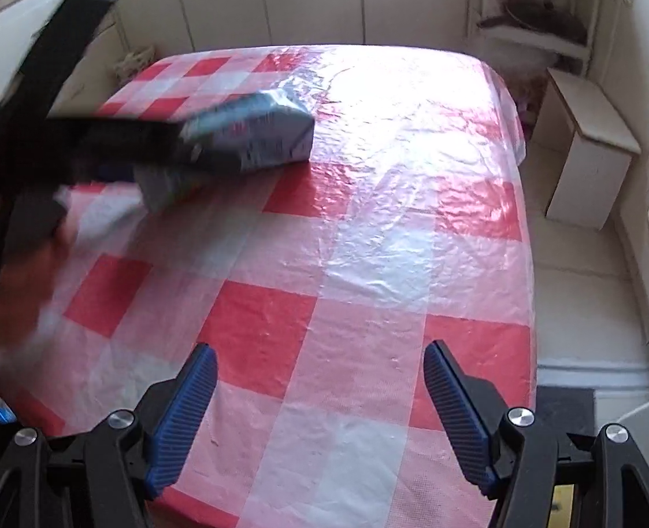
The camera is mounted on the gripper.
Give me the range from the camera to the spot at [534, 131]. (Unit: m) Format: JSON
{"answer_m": 0.904}

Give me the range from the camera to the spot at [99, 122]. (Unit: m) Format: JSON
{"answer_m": 0.126}

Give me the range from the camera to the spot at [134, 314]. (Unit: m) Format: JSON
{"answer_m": 0.186}

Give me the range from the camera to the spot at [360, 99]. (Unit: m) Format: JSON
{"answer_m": 0.310}

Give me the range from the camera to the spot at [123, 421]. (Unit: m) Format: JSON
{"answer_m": 0.071}

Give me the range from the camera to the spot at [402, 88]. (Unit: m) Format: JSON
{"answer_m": 0.320}

